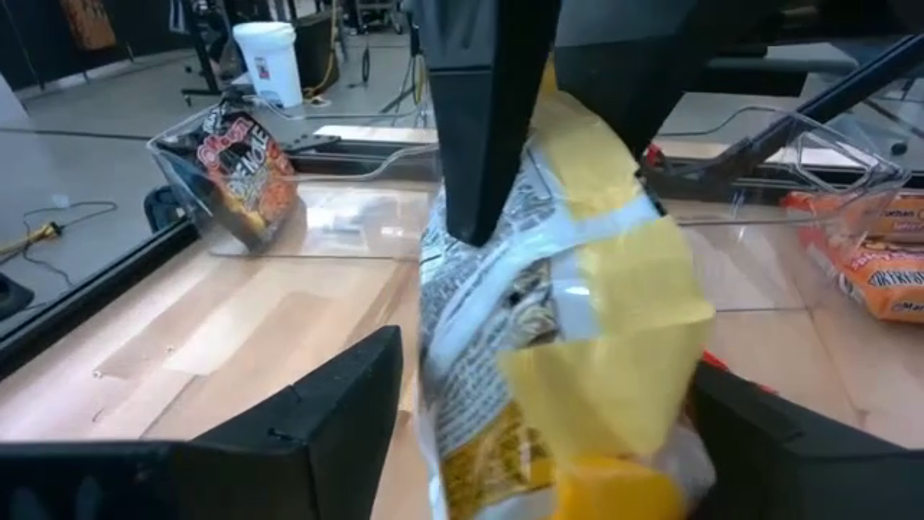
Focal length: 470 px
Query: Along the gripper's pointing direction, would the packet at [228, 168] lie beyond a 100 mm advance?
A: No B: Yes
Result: B
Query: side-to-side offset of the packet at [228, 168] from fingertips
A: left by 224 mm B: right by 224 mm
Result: A
